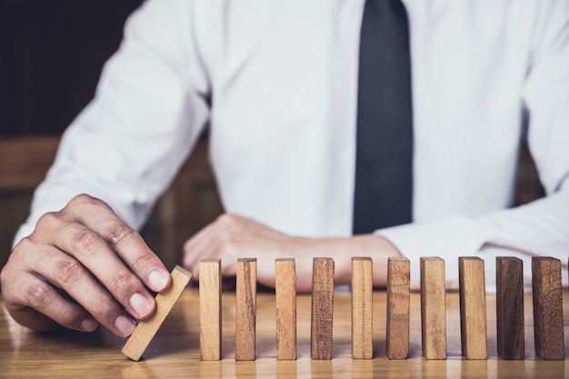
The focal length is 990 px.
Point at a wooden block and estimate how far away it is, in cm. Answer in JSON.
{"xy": [245, 308], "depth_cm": 69.8}
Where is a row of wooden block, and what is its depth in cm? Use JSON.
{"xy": [363, 308], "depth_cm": 69.5}
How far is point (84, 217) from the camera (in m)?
0.767
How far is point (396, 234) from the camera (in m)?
0.930
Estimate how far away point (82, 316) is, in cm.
75.6
